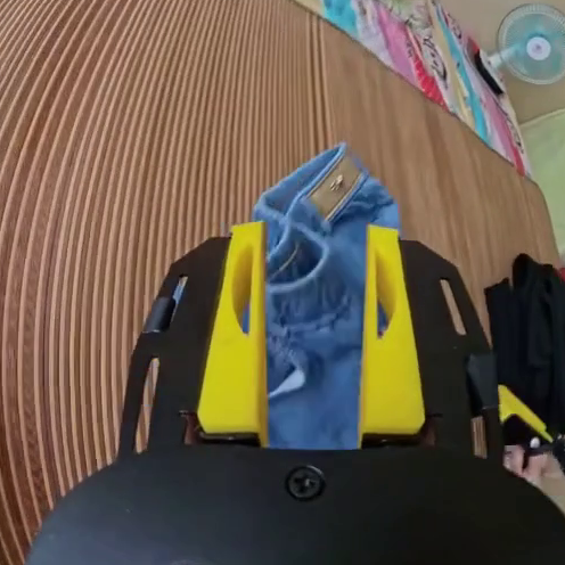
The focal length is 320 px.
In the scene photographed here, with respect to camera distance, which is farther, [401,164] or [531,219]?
[531,219]

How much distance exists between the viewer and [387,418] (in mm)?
66

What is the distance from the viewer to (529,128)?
172.4 centimetres

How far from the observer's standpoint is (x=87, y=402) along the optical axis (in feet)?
0.74

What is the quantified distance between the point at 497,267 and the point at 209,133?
2.317 ft

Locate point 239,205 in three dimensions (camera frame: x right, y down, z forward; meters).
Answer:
(-0.045, -0.079, 0.327)

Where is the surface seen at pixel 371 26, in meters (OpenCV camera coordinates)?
(0.212, -0.630, 0.613)

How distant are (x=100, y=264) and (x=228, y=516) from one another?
250 mm

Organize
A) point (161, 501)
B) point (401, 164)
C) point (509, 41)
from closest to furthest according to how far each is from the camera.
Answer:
point (161, 501), point (401, 164), point (509, 41)

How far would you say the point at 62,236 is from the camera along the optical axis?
0.23 m

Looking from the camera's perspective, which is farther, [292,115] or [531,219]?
[531,219]

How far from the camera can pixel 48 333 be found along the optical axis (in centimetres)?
21.8

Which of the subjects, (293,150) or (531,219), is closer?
(293,150)

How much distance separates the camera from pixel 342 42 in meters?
0.49

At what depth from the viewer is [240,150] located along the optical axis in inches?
13.31

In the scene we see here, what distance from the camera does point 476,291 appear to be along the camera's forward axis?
58.5cm

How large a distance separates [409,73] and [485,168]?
35.5 centimetres

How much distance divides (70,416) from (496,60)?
1.88 meters

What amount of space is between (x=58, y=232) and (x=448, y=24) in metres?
1.57

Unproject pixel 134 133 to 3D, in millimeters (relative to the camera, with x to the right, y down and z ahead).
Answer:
(-147, -138, 275)

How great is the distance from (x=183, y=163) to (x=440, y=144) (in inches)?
23.29

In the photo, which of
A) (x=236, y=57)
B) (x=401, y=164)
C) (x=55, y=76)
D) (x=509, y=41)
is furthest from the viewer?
(x=509, y=41)

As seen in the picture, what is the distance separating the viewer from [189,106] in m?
0.31
